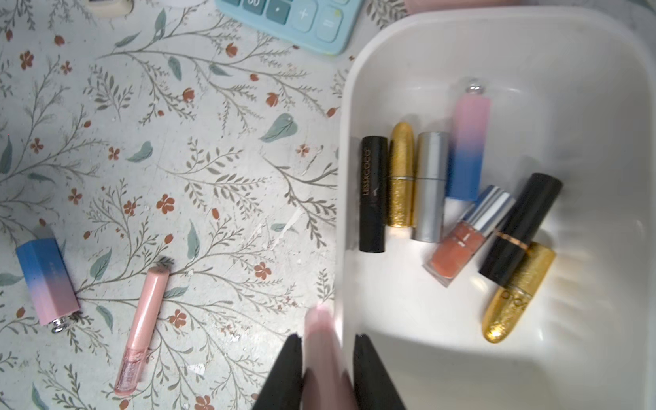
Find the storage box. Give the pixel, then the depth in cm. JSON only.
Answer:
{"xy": [637, 102], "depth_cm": 14.2}

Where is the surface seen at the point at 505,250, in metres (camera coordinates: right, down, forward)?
(0.127, 0.030, 0.190)

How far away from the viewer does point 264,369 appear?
0.232 meters

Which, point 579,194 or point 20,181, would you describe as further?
point 20,181

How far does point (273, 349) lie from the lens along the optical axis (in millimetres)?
231

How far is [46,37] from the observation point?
0.255m

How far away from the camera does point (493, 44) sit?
0.160 metres

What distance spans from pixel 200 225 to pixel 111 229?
8.8cm

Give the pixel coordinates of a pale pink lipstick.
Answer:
[320, 323]

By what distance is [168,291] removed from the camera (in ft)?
0.799

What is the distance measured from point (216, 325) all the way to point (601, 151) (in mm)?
307

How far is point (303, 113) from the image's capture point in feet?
0.744

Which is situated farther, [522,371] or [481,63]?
[522,371]

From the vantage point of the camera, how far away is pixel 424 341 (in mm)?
213

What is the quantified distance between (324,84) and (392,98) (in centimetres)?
5.9

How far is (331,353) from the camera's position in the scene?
9.1cm

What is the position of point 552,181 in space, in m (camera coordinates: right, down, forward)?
(0.156, -0.015, 0.182)

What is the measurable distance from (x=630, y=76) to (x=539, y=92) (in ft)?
0.161

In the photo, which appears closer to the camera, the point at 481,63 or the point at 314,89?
the point at 481,63
